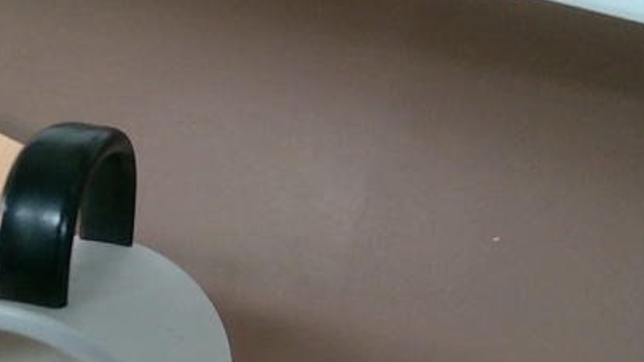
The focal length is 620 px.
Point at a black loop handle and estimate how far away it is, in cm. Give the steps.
Position in the image: (75, 173)
Opposite edges: (52, 306), (80, 124)
Size in the image = √((80 - 52)² + (306 - 124)²) = 184 px
Actual size ≈ 4.0 cm
Distance from the camera = focal length · actual size / size in the image = 620 · 4.0 / 184 = 13.5 cm
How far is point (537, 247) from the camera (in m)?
0.475
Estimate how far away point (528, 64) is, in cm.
48.5
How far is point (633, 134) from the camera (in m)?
0.479
